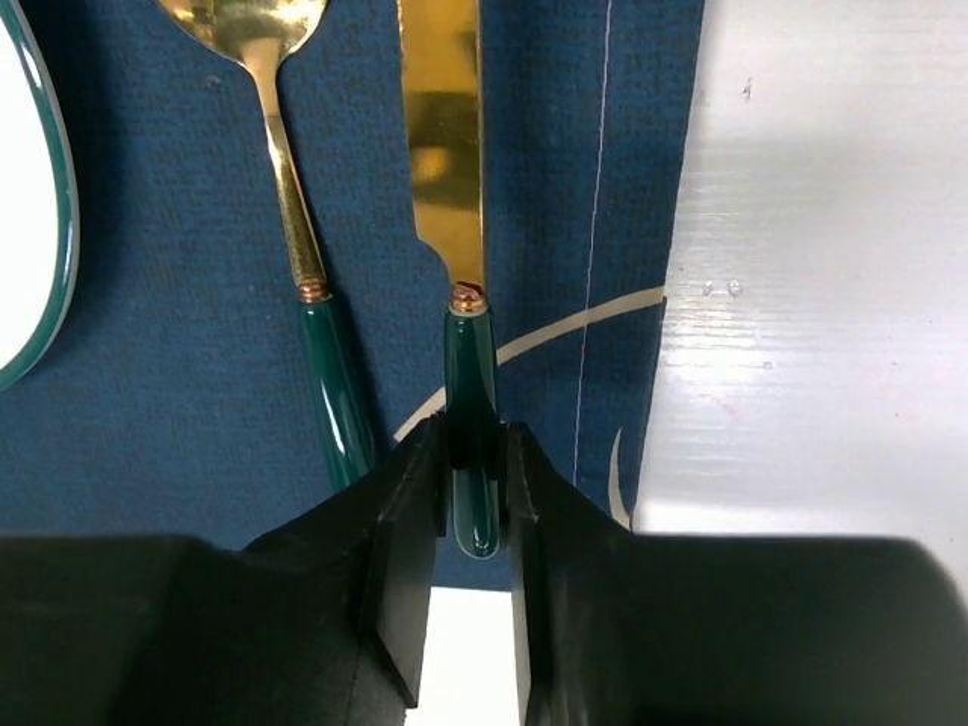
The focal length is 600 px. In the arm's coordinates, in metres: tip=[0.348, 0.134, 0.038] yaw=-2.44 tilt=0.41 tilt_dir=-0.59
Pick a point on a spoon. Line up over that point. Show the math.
Spoon: pixel (257, 34)
Going straight down, the gripper lands at: (474, 434)
Gap right in the image: about -0.049 m
Gap up in the image: about 0.090 m
Image right, in the arm's axes = (cos(yaw), sin(yaw)) = (cos(-2.44), sin(-2.44)) = (-0.764, -0.645)
Image up, in the arm's axes = (-sin(yaw), cos(yaw)) = (0.645, -0.764)
Move = gap right * image right + gap up * image up = -0.049 * (-0.764, -0.645) + 0.090 * (0.645, -0.764) = (0.095, -0.037) m
New position = tip + move = (0.348, 0.134) + (0.095, -0.037) = (0.443, 0.097) m
Length of the move = sqrt(0.095^2 + (-0.037)^2) = 0.102 m
Lined up already (within 0.02 m)? 0.102 >= 0.02, so no
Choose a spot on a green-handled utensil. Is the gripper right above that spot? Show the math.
Green-handled utensil: pixel (439, 29)
Going straight down, the gripper lands at: (474, 434)
Gap right in the image: about 0.000 m
Gap up in the image: about 0.089 m
Image right, in the arm's axes = (cos(yaw), sin(yaw)) = (cos(-2.44), sin(-2.44)) = (-0.764, -0.645)
Image up, in the arm's axes = (-sin(yaw), cos(yaw)) = (0.645, -0.764)
Move = gap right * image right + gap up * image up = 0.000 * (-0.764, -0.645) + 0.089 * (0.645, -0.764) = (0.057, -0.068) m
New position = tip + move = (0.348, 0.134) + (0.057, -0.068) = (0.405, 0.066) m
Length of the move = sqrt(0.057^2 + (-0.068)^2) = 0.089 m
Lined up (within 0.02 m)? 0.089 >= 0.02, so no
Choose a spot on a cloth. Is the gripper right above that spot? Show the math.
Cloth: pixel (162, 415)
Going straight down, the gripper lands at: (474, 434)
Gap right in the image: about -0.102 m
Gap up in the image: about -0.015 m, after correcting for the viewing angle (in raw pixels, the point is above the landing spot)
Image right, in the arm's axes = (cos(yaw), sin(yaw)) = (cos(-2.44), sin(-2.44)) = (-0.764, -0.645)
Image up, in the arm's axes = (-sin(yaw), cos(yaw)) = (0.645, -0.764)
Move = gap right * image right + gap up * image up = -0.102 * (-0.764, -0.645) + (-0.015) * (0.645, -0.764) = (0.068, 0.077) m
New position = tip + move = (0.348, 0.134) + (0.068, 0.077) = (0.416, 0.211) m
Length of the move = sqrt(0.068^2 + 0.077^2) = 0.103 m
Lined up (within 0.02 m)? 0.103 >= 0.02, so no
